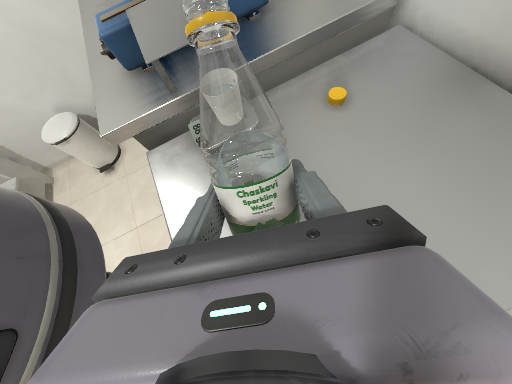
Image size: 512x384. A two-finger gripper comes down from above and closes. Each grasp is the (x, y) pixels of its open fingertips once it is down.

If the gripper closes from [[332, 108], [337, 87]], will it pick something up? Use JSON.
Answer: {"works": true}

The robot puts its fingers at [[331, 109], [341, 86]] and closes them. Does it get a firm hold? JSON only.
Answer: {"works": true}

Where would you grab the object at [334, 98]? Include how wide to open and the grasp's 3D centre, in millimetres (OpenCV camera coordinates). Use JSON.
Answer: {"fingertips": [[321, 96], [352, 100]], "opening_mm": 53, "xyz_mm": [144, -168, 342]}

